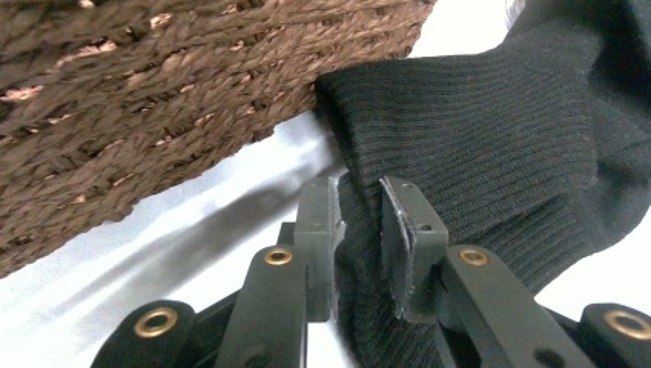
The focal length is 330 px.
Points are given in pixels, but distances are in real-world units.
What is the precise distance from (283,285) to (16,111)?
59mm

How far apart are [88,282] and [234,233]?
0.04 metres

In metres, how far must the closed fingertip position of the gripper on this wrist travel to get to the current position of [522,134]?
0.06

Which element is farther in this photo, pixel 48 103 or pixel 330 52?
pixel 330 52

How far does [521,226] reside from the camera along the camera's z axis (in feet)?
0.33

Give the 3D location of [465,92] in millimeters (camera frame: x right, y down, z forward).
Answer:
(51, -33, 120)

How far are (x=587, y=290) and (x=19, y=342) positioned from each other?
0.582ft

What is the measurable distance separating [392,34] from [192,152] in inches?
3.04

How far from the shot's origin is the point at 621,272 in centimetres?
12.8

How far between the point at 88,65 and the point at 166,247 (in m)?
0.06

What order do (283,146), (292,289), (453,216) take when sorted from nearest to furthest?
(292,289)
(453,216)
(283,146)

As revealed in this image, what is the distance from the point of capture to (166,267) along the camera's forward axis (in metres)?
0.10

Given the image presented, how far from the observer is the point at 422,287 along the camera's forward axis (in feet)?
0.23

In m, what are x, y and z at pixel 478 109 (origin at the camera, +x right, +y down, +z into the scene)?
(0.055, -0.026, 0.118)

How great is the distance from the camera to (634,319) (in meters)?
0.06

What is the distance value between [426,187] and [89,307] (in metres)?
0.10

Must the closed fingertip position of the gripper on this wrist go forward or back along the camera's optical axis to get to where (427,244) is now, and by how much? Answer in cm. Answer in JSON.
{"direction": "back", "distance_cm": 4.2}

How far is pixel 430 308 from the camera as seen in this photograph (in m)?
0.07

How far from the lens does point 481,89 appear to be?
0.404ft

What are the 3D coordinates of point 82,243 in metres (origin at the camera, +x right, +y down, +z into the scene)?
(-0.075, 0.019, 0.102)

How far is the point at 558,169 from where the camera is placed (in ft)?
0.35

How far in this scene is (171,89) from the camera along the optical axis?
3.15 inches

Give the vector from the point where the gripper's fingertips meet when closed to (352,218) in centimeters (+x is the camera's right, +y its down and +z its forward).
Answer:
(-0.3, 0.3, -1.7)

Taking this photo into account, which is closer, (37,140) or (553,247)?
(37,140)

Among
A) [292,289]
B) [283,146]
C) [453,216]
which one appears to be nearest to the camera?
[292,289]

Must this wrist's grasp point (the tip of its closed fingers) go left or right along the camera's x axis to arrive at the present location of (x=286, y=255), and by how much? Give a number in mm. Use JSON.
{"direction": "left", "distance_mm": 19}
